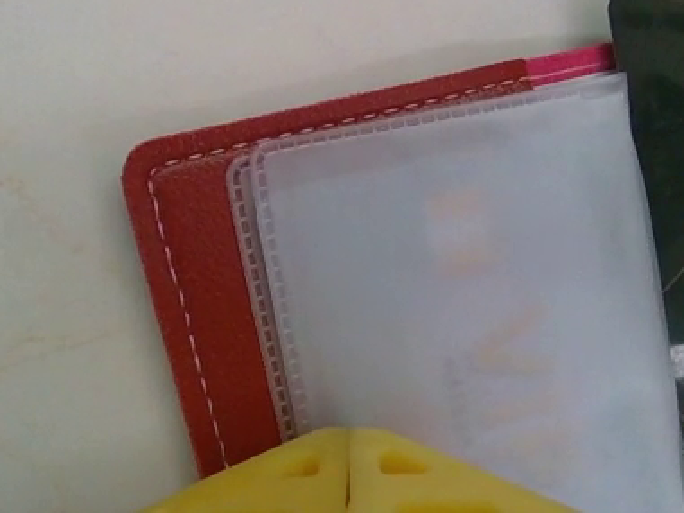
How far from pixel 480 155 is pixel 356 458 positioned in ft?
0.14

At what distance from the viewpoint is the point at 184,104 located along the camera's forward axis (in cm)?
9.3

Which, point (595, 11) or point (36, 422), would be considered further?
point (595, 11)

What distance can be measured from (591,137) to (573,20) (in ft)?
0.08

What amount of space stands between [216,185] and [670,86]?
0.216ft

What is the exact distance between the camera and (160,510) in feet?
0.24

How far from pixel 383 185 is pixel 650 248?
0.04 meters

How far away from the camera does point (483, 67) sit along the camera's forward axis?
99mm

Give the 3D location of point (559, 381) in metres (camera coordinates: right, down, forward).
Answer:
(0.031, 0.017, 0.101)

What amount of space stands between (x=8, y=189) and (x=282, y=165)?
3.4 cm

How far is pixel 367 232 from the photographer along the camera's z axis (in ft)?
0.31

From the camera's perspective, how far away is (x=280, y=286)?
93 millimetres

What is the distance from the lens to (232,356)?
9.3 centimetres

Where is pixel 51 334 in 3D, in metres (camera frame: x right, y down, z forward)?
(-0.037, 0.010, 0.090)

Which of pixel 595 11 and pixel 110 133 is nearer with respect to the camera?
pixel 110 133

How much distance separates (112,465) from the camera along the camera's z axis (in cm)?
9.4

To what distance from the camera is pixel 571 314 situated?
0.10 m

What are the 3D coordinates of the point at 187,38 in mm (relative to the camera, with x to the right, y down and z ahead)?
(-21, -29, 92)

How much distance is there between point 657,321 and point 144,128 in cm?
7.8

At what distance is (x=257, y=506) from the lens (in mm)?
74
